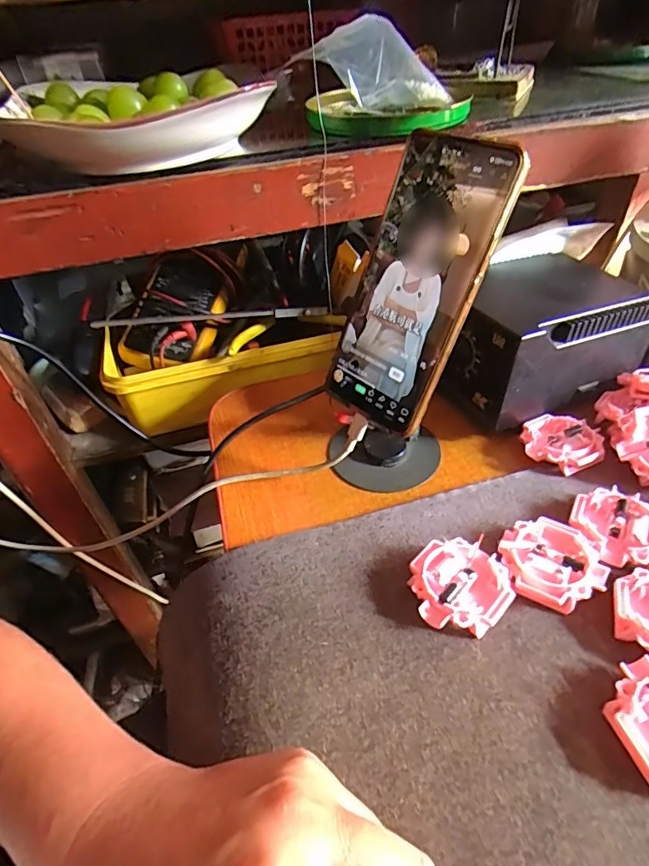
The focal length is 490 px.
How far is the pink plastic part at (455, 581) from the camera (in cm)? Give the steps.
Opposite edges: (408, 585), (511, 585)
Actual size across the view ≈ 5.8 cm
Size in pixels = 511 - 408 = 103 px
Depth = focal length * actual size / size in pixels = 490 * 5.8 / 103 = 27.6 cm
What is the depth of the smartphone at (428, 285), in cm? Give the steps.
Opposite edges: (484, 139), (374, 426)
Actual size across the view ≈ 18.2 cm
Size in pixels = sqrt((484 - 374)^2 + (426 - 139)^2) = 307 px
Depth = focal length * actual size / size in pixels = 490 * 18.2 / 307 = 29.0 cm
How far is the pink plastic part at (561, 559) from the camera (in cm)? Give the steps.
Opposite edges: (518, 521), (580, 602)
Actual size across the view ≈ 5.8 cm
Size in pixels = sqrt((580 - 518)^2 + (602 - 521)^2) = 102 px
Depth = focal length * actual size / size in pixels = 490 * 5.8 / 102 = 27.9 cm
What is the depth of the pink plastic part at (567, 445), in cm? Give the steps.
Opposite edges: (519, 438), (604, 438)
Actual size across the view ≈ 6.1 cm
Size in pixels = 604 - 519 = 85 px
Depth = focal length * actual size / size in pixels = 490 * 6.1 / 85 = 35.2 cm
